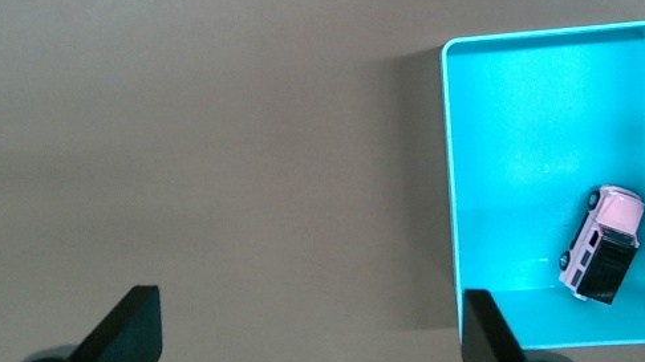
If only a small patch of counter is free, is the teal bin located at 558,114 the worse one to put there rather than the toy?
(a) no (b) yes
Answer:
b
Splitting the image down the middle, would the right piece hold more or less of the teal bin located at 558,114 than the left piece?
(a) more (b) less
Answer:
a
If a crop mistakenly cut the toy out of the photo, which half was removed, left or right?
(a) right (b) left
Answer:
a
